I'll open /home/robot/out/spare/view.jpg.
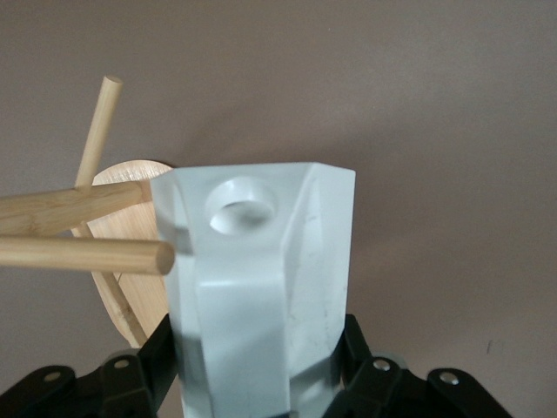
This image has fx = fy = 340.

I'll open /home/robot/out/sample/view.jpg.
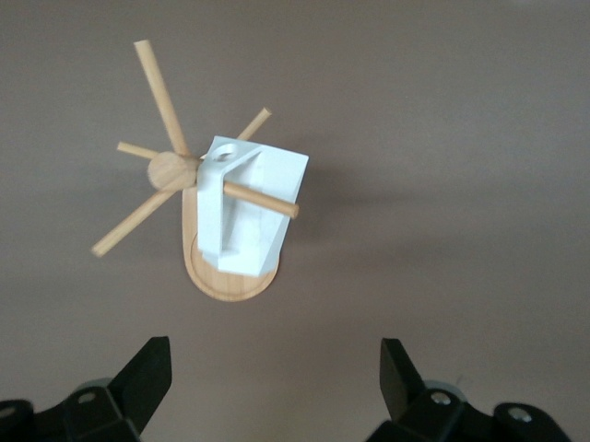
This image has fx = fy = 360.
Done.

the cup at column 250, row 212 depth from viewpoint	11 inches.
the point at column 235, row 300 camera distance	21 inches.
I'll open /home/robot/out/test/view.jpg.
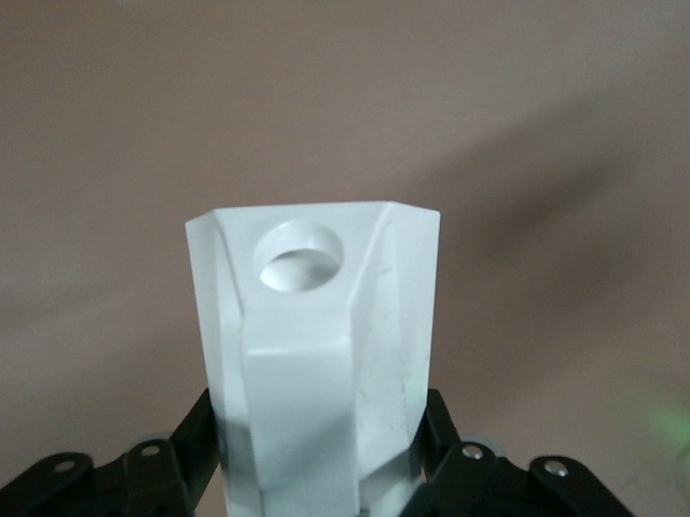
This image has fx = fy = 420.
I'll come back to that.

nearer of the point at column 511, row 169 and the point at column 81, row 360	The point at column 81, row 360.
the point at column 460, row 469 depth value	4 inches.
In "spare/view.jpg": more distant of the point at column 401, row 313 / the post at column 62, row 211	The point at column 401, row 313.
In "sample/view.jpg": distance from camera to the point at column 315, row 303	22 inches.
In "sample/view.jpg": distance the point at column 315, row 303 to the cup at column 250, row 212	12 inches.
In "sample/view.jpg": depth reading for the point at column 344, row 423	23 inches.
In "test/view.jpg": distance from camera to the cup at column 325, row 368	4 inches.
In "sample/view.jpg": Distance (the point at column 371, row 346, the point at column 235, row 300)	9 inches.
